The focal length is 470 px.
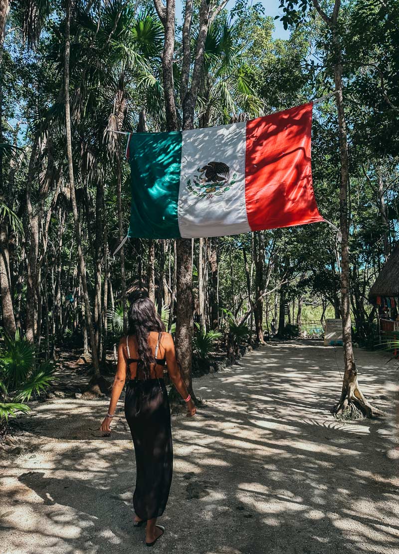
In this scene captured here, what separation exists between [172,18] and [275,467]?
24.5 ft

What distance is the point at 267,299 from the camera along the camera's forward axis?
32094 millimetres

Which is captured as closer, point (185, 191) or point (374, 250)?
point (185, 191)

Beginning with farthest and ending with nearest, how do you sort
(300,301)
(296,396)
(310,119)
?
(300,301)
(296,396)
(310,119)

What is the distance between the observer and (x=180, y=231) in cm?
698

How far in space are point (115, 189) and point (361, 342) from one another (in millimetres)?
12673

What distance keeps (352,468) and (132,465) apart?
2403 mm

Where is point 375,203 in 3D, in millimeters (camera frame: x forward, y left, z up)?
(20328, -7617, 3198)

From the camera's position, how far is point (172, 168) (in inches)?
281

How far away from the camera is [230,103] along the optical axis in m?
13.2

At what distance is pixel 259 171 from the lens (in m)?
6.72

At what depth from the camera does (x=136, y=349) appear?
3541 millimetres

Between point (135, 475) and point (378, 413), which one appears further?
point (378, 413)

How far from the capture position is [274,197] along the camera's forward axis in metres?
6.56

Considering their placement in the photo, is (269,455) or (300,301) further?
(300,301)

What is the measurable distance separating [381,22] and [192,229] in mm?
5826

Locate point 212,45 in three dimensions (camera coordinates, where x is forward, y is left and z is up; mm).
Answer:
(12367, -348, 6113)

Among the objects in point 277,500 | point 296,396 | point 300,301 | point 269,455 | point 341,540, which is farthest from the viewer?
point 300,301

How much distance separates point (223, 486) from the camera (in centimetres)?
456

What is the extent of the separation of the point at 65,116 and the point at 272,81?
4611 millimetres

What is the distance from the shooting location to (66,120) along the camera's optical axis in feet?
30.4

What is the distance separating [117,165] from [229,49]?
486cm

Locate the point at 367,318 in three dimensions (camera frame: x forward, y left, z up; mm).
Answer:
(24734, -8874, -2209)
